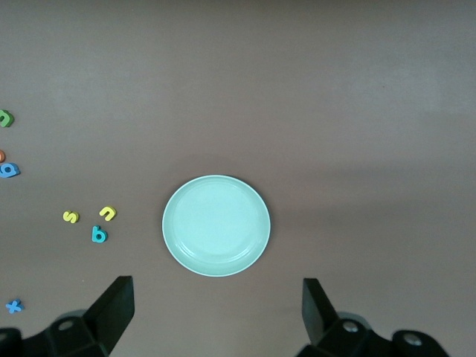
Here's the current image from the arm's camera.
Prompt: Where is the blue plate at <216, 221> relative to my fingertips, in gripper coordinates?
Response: 1.2 inches to the left, 2.5 inches down and 15.0 inches forward

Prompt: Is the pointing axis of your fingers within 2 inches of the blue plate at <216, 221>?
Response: nope

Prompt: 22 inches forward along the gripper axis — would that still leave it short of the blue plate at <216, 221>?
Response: nope

